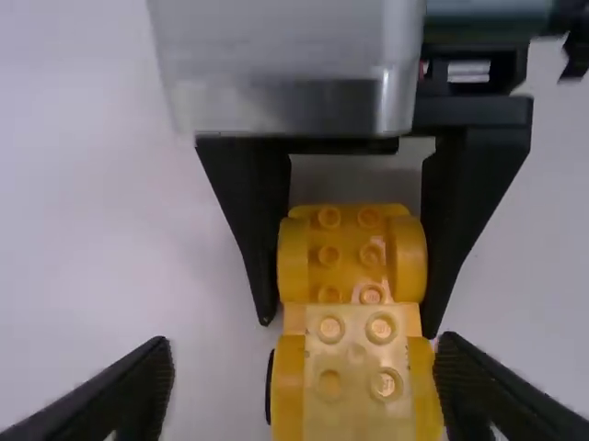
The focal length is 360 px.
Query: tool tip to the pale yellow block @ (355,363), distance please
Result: about 2.3 cm
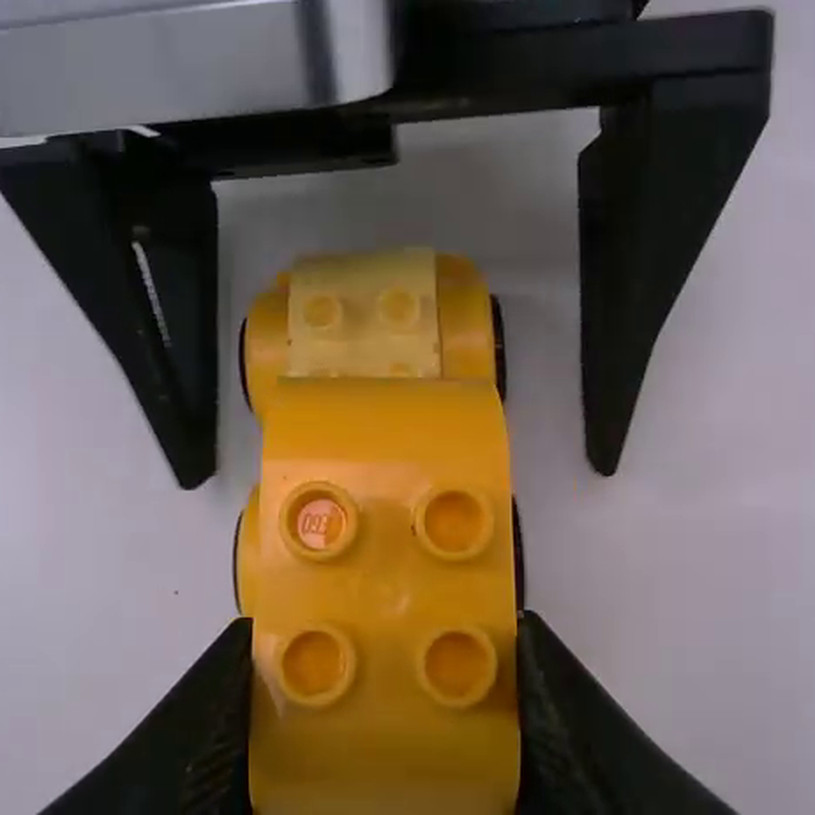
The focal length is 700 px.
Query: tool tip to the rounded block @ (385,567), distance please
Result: about 2.0 cm
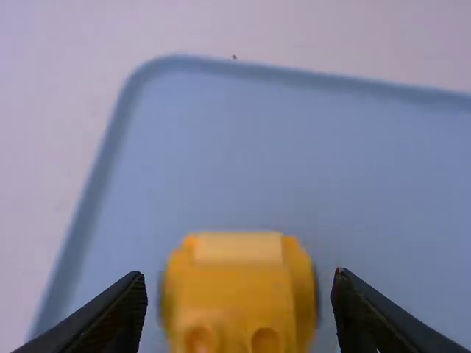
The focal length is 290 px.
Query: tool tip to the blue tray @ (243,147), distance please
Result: about 9.6 cm
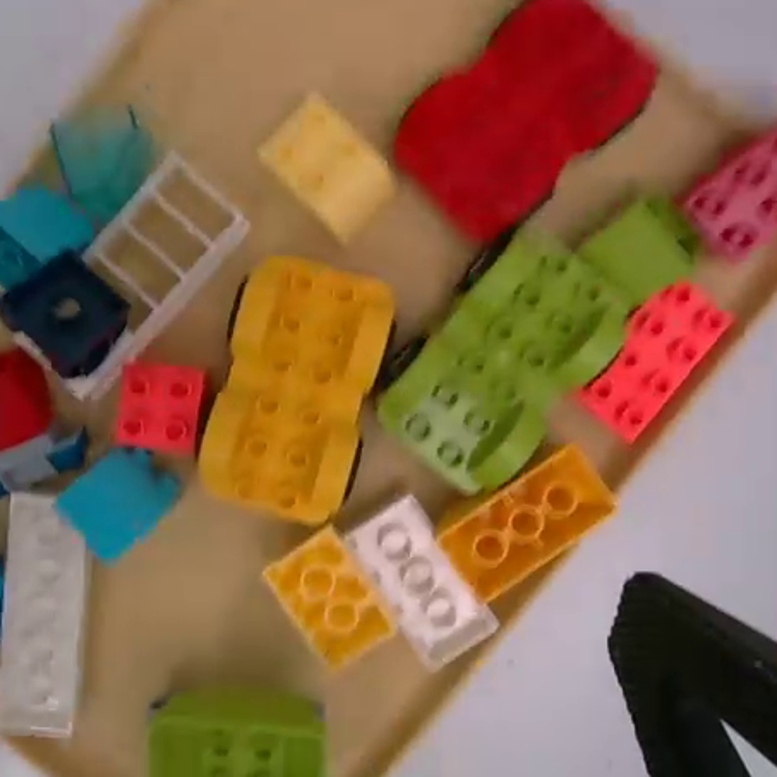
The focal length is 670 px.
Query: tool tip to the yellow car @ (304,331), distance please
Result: about 16.8 cm
